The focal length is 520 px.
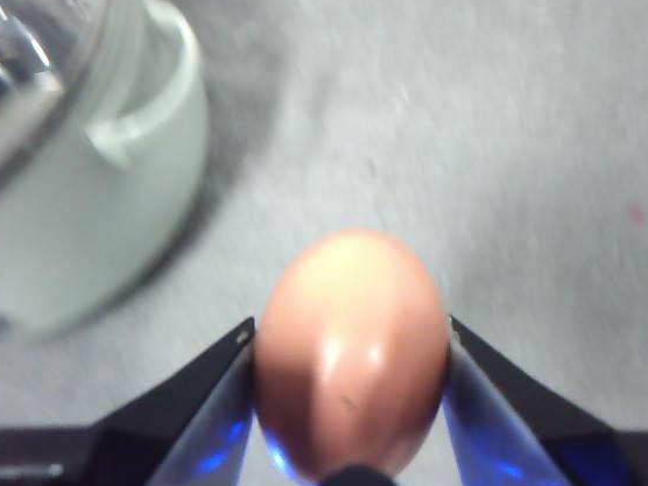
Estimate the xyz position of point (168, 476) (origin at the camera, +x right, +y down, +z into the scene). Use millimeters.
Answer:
(-22, 34, 79)

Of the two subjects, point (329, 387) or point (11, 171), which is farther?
point (11, 171)

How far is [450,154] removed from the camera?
0.333 m

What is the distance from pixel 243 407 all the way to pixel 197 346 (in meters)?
0.218

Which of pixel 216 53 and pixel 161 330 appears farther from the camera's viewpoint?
pixel 216 53

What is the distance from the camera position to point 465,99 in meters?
0.344

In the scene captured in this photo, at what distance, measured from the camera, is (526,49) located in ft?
1.143

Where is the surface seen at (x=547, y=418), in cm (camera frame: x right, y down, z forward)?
(3.6, 2.8, 8.4)

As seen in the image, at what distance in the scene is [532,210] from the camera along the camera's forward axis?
31.3 centimetres

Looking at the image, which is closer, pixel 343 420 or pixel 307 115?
pixel 343 420

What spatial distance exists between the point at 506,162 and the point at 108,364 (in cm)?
27.3

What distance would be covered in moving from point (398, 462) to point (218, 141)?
297 mm

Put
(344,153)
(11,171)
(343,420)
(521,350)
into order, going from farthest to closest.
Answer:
1. (344,153)
2. (521,350)
3. (11,171)
4. (343,420)

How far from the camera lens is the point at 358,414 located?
95 mm

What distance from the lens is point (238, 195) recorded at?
1.142ft

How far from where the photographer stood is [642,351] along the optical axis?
279 millimetres

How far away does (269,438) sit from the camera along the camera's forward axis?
0.109 m

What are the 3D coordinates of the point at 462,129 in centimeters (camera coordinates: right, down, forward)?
(9.0, -7.4, 33.7)

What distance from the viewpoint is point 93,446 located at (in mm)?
59

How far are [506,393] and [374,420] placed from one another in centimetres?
2.4

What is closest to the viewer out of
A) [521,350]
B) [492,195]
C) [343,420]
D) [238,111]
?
[343,420]

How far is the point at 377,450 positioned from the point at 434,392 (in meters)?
0.018

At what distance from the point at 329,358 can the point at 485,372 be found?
3.0 cm
